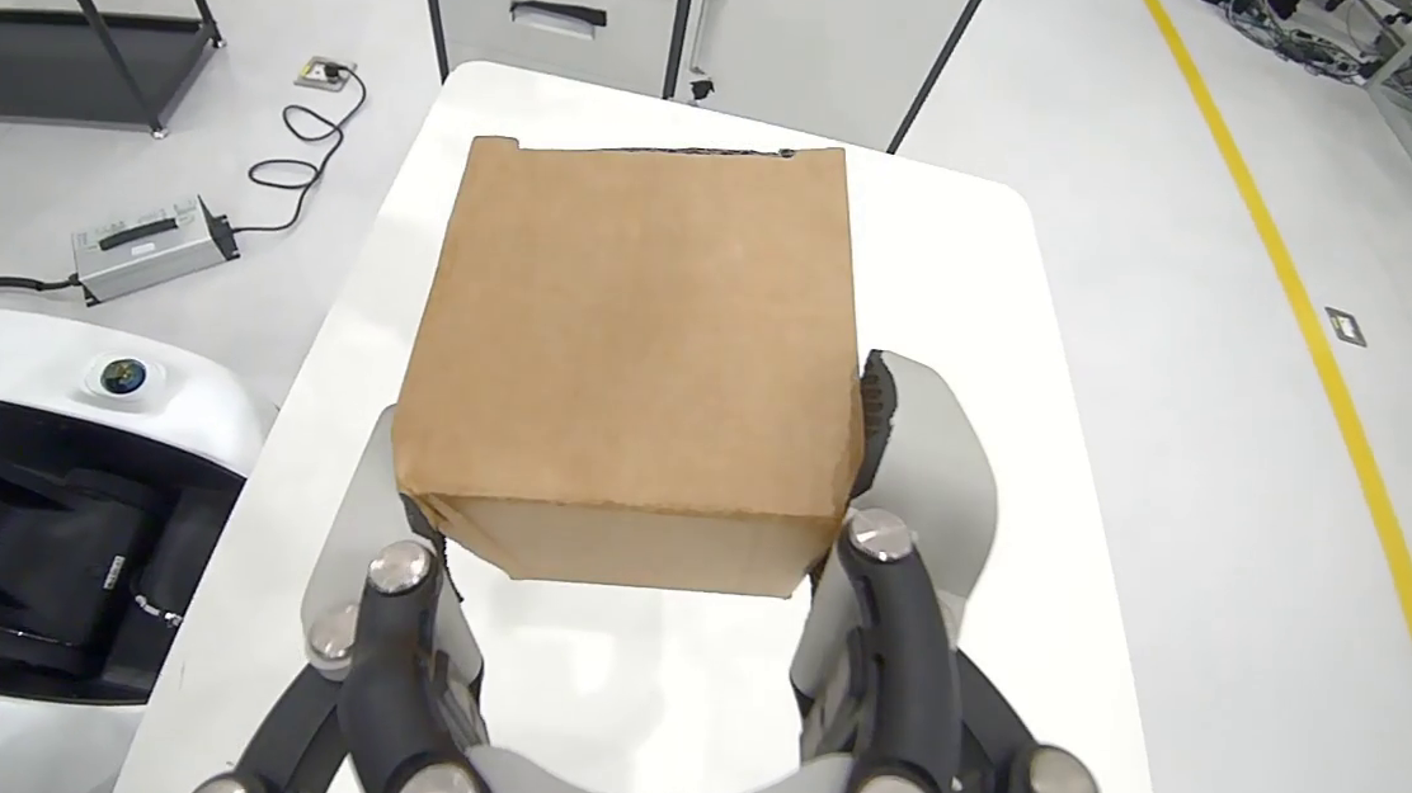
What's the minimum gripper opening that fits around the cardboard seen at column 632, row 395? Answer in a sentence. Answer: In reality, the cardboard seen at column 632, row 395 is 77 millimeters wide.
